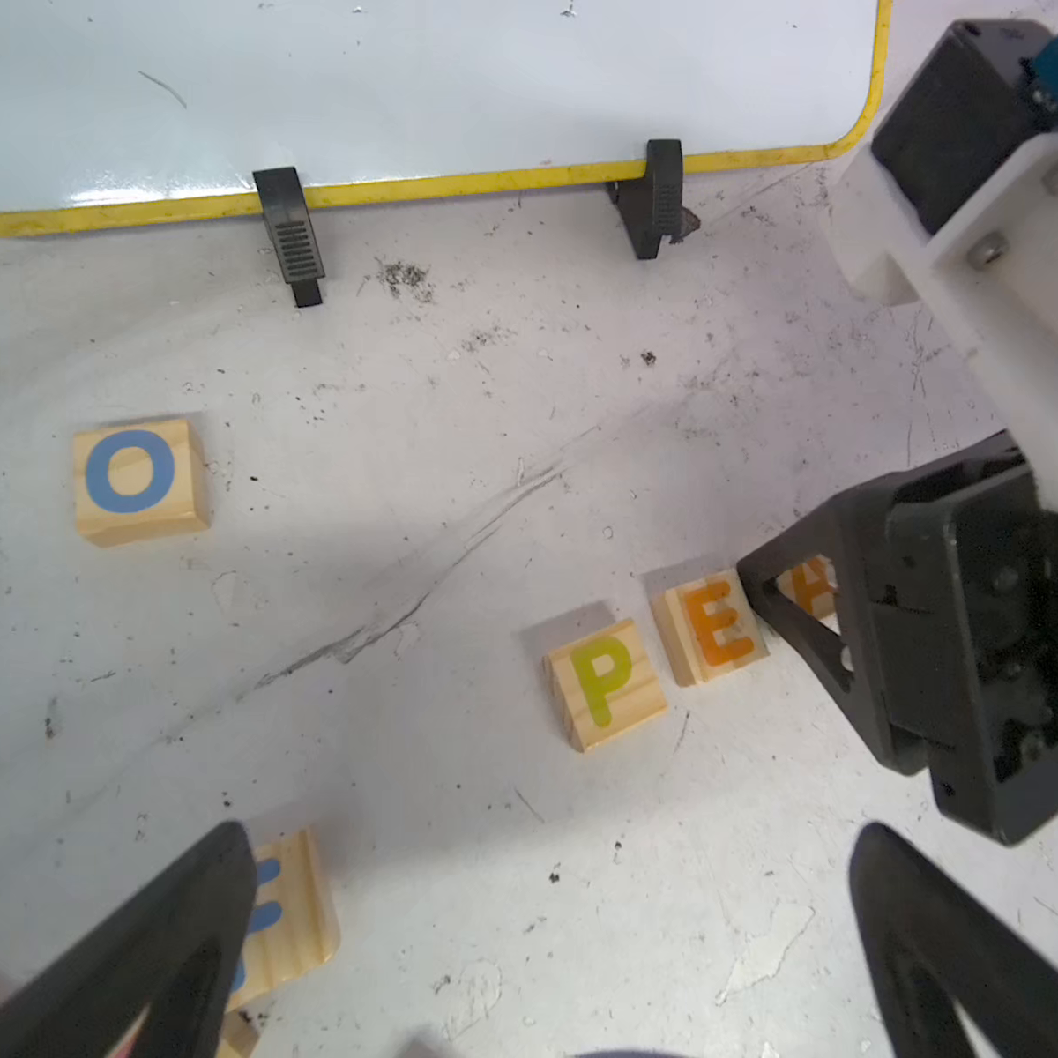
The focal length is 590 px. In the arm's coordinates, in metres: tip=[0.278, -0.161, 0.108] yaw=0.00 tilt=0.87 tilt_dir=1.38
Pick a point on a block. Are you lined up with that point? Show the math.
Block: at (136, 465)
Spot straight below the gripper: (494, 821)
Error right in the picture: about -0.109 m
Error up in the picture: about 0.091 m
Picture right, in the arm's axes = (cos(yaw), sin(yaw)) = (cos(0.00), sin(0.00)) = (1.000, 0.000)
Picture up, in the arm's axes = (-sin(yaw), cos(yaw)) = (0.000, 1.000)
Move = error right * picture right + error up * picture up = -0.109 * (1.000, 0.000) + 0.091 * (0.000, 1.000) = (-0.109, 0.091) m
New position = tip + move = (0.278, -0.161) + (-0.109, 0.091) = (0.169, -0.070) m
Distance to move = sqrt((-0.109)^2 + 0.091^2) = 0.142 m
Lined up (within 0.02 m)? 0.142 >= 0.02, so no
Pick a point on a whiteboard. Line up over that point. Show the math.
Whiteboard: at (48, 104)
Spot straight below the gripper: (494, 821)
Error right in the picture: about -0.141 m
Error up in the picture: about 0.182 m
Picture right, in the arm's axes = (cos(yaw), sin(yaw)) = (cos(0.00), sin(0.00)) = (1.000, 0.000)
Picture up, in the arm's axes = (-sin(yaw), cos(yaw)) = (0.000, 1.000)
Move = error right * picture right + error up * picture up = -0.141 * (1.000, 0.000) + 0.182 * (0.000, 1.000) = (-0.141, 0.182) m
New position = tip + move = (0.278, -0.161) + (-0.141, 0.182) = (0.137, 0.021) m
Distance to move = sqrt((-0.141)^2 + 0.182^2) = 0.230 m
Lined up already (within 0.02 m)? 0.230 >= 0.02, so no
